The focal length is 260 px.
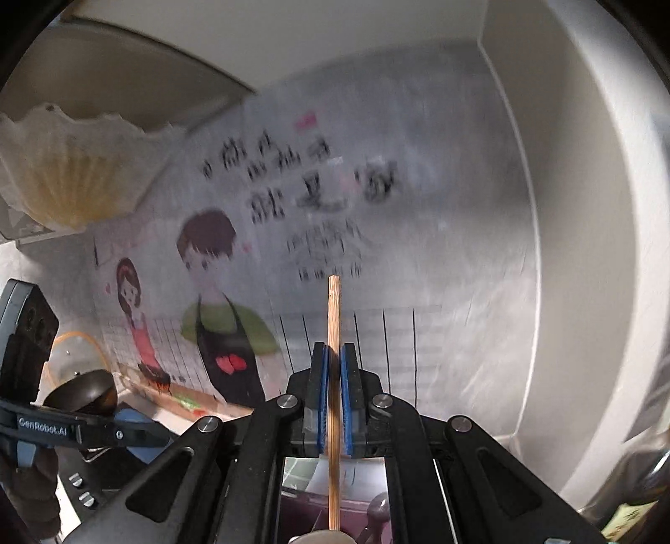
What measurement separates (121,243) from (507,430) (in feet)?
3.314

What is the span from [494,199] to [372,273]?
192 mm

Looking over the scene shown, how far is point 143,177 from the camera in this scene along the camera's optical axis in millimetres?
402

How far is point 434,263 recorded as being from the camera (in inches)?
12.24

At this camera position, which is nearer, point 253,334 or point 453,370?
point 453,370

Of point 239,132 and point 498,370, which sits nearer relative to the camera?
point 498,370

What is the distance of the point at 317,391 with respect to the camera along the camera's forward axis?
0.083 metres

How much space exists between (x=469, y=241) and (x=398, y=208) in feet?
0.329

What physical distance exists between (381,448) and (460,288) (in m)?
0.288

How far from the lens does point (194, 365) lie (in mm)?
522

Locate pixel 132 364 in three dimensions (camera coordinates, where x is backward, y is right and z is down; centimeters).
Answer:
(-68.3, -72.2, 28.6)

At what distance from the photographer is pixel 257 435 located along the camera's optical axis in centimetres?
6.1

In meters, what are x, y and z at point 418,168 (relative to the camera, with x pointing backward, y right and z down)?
(-0.290, 0.106, -0.147)

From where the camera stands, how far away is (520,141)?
0.756ft

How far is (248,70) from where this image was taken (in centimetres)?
26.2

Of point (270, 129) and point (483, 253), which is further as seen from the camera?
point (270, 129)

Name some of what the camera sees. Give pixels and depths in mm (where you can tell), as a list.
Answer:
- illustrated wall (218,293): 441 mm
- thin wooden stick (334,318)

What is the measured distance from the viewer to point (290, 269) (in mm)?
379
